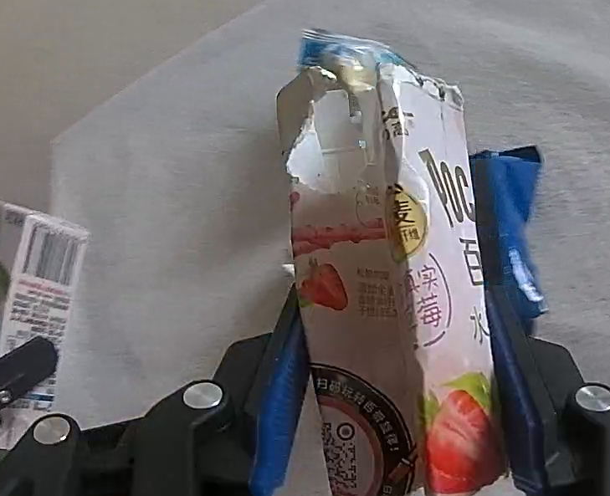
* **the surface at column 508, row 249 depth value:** 0.183 meters
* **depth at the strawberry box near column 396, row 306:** 0.093 meters
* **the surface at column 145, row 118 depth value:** 0.394 meters
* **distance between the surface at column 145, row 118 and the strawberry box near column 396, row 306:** 0.354 meters
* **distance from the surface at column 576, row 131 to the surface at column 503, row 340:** 0.195 meters
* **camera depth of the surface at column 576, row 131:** 0.238 meters
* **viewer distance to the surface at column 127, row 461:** 0.076 meters
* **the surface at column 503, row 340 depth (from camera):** 0.094 meters
